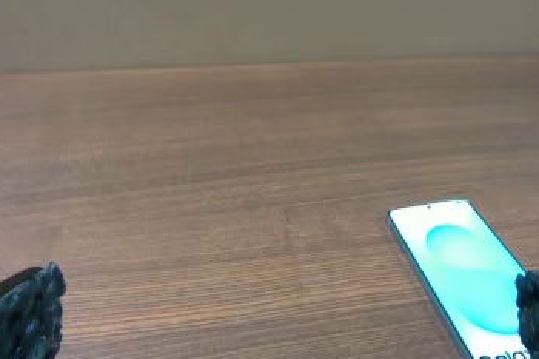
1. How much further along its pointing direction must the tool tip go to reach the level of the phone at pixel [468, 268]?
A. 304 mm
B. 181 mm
B.
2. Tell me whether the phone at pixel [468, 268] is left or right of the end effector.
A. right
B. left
A.
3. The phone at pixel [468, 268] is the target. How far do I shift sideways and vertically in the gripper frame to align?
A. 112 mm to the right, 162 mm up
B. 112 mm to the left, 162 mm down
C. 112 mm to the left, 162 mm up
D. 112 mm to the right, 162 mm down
D.
